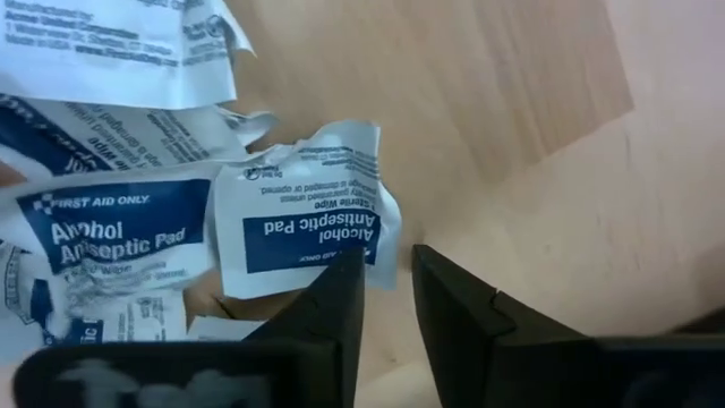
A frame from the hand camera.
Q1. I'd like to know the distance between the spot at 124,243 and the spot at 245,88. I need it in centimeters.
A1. 4.5 centimeters

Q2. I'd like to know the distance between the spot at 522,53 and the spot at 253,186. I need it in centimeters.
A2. 7.1 centimeters

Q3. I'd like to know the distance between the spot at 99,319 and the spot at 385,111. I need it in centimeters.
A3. 9.0 centimeters

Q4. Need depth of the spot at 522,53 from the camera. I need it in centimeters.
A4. 8.7 centimeters

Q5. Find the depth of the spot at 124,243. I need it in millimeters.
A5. 83 millimeters

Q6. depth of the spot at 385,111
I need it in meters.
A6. 0.089 meters

